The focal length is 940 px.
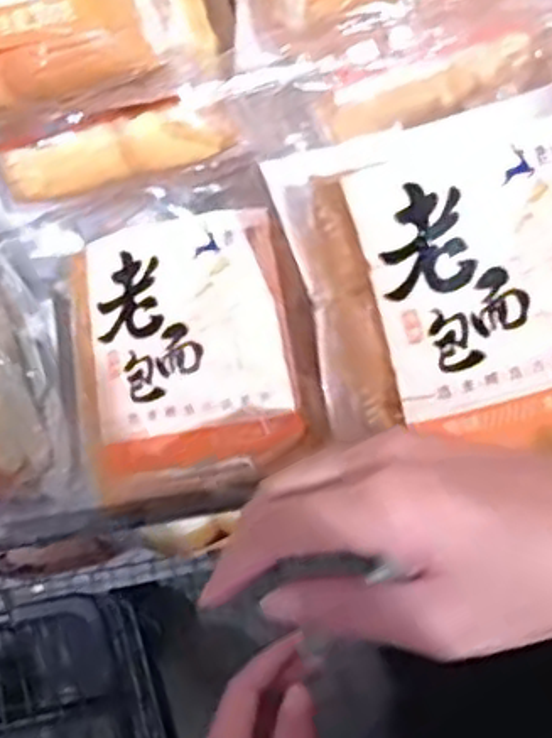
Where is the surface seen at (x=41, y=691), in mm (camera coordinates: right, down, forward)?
(-240, 327, 1004)

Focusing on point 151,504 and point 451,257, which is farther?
point 151,504

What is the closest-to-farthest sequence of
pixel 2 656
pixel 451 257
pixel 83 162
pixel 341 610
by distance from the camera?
pixel 341 610, pixel 451 257, pixel 83 162, pixel 2 656

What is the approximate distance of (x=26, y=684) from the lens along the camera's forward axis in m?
1.003

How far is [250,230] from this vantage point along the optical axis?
54.4cm

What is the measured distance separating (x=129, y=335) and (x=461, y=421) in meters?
0.207

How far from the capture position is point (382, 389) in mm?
466

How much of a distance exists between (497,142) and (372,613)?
218 millimetres

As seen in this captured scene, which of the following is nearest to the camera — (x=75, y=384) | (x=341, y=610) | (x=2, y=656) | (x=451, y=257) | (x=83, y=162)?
(x=341, y=610)

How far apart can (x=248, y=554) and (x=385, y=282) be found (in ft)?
0.470

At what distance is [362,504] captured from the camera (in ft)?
1.063

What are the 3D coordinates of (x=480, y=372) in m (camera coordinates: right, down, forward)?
(0.093, 0.001, 0.436)

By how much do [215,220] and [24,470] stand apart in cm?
20.4

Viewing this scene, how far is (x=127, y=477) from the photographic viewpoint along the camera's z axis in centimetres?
54.0

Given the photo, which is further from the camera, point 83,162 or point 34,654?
point 34,654

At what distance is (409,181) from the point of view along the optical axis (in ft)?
1.389

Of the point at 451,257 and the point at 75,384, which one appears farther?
the point at 75,384

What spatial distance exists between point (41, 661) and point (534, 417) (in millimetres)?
714

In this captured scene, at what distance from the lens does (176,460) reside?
0.541 m

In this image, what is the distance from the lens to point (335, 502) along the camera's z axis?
0.331 m

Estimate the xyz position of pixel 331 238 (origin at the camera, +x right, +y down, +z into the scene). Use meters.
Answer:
(0.027, -0.064, 0.457)

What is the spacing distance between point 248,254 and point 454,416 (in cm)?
16.4

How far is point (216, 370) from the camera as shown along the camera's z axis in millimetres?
540
